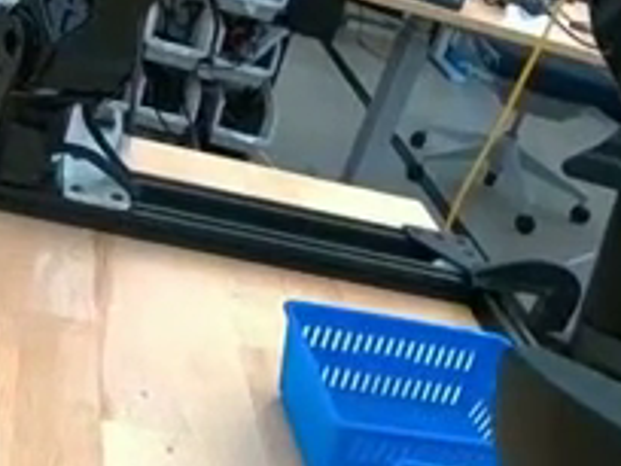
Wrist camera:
**If I'm looking through this camera, how far away is the surface at 305,108?**
About 364.6 cm

**What's the distance to the surface at 372,452 from the camera position?**
About 51.9 cm

**Hey, which is nearer the camera, the surface at 153,205 or the surface at 564,10?**
The surface at 153,205

**How far from the surface at 354,239 is the surface at 229,129?**
About 171.4 cm

